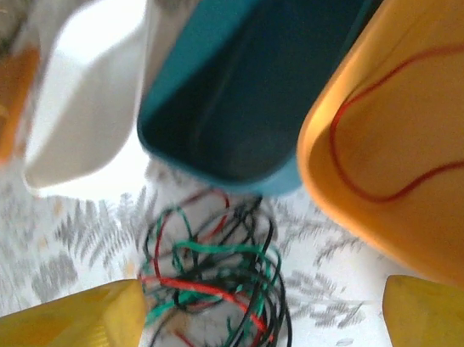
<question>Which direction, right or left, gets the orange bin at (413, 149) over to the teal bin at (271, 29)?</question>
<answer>left</answer>
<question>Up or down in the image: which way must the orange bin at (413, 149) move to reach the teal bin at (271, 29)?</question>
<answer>up</answer>
